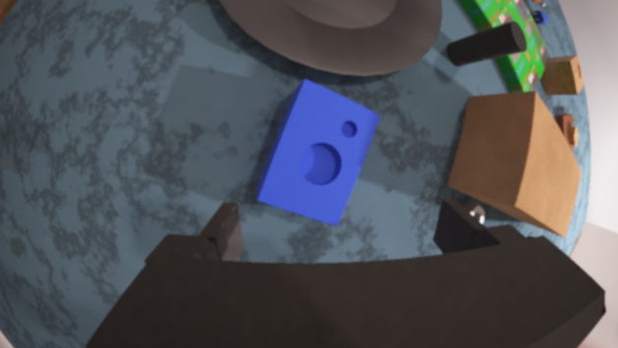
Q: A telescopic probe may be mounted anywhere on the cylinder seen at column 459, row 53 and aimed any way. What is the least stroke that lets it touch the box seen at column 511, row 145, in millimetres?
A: 34
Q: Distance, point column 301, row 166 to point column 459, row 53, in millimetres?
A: 195
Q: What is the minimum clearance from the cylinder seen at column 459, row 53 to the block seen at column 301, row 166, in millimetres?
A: 131
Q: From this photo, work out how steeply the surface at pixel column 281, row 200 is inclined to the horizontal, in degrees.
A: 0
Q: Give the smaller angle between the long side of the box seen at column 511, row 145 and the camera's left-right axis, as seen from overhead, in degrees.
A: 18
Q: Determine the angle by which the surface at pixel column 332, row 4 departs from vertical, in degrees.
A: 90
